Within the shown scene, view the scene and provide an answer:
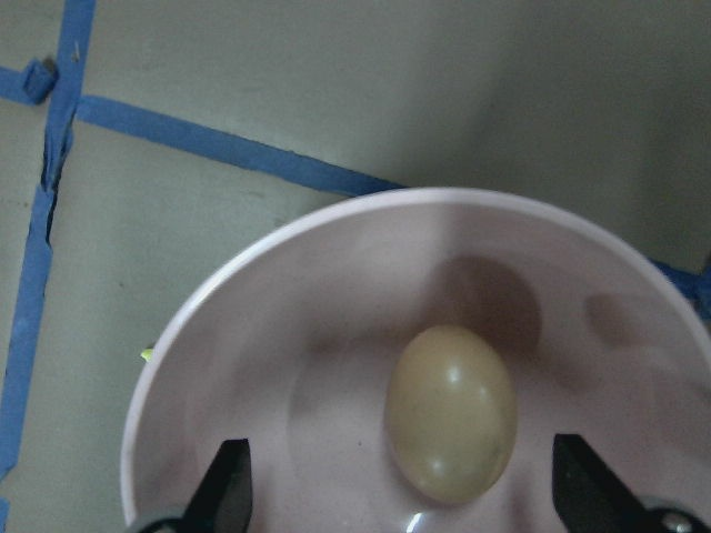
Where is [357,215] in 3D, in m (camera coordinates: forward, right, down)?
(0.118, -0.001, -0.011)

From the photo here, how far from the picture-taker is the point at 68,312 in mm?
190

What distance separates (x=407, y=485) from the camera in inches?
7.65

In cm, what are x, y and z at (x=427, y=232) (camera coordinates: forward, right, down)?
(15.4, 2.0, -1.0)

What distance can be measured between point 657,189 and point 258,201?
0.462 ft

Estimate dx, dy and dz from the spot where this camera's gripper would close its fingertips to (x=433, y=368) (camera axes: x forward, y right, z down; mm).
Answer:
(2, 11, -26)

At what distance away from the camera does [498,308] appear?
176mm

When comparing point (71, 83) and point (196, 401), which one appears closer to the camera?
point (196, 401)

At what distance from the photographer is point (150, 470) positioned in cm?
13.3

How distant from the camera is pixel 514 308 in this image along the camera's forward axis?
6.79 inches

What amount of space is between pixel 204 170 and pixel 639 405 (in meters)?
0.157

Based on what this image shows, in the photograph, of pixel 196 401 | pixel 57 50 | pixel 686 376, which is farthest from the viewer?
pixel 57 50

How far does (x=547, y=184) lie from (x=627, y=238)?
3.6 centimetres

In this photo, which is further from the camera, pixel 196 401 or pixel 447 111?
pixel 447 111

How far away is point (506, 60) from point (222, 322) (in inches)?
4.93

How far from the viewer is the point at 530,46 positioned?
17.2 centimetres

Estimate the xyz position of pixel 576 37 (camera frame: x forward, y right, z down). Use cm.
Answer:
(17.1, 7.2, -7.6)

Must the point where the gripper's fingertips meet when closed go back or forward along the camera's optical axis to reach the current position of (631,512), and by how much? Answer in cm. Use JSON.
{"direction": "back", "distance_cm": 5.1}

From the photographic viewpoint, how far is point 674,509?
10.4cm

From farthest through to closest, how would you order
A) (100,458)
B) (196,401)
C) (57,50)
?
(100,458) > (57,50) > (196,401)

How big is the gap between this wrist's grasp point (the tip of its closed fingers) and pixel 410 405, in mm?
15

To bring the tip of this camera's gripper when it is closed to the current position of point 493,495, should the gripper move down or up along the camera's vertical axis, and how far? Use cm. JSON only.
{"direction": "down", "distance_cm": 2.5}

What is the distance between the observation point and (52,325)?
191 millimetres

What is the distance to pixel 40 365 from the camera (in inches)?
7.64

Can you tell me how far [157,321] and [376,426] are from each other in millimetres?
90

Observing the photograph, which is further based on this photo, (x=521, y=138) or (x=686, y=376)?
(x=521, y=138)
